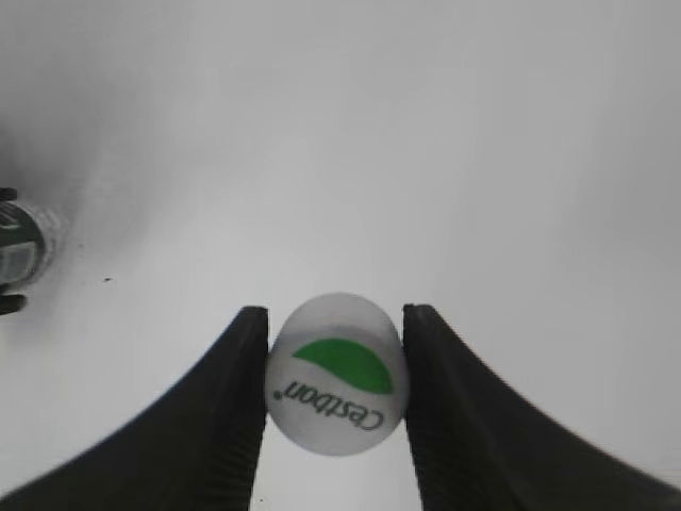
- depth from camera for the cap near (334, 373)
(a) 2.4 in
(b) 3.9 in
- b
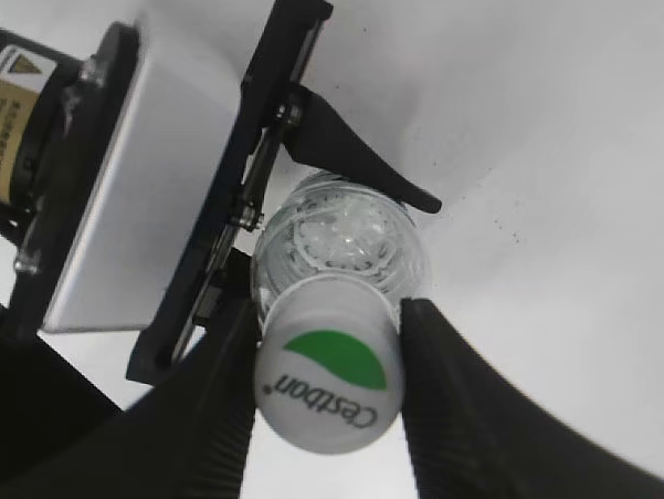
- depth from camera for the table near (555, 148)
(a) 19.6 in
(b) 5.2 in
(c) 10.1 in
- c
